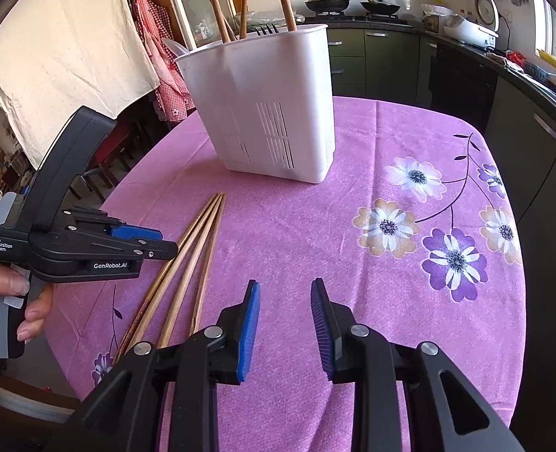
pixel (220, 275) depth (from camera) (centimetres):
20
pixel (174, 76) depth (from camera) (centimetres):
93
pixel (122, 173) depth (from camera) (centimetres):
193
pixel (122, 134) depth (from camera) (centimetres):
141
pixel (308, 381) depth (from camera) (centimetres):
13
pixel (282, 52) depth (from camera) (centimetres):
14
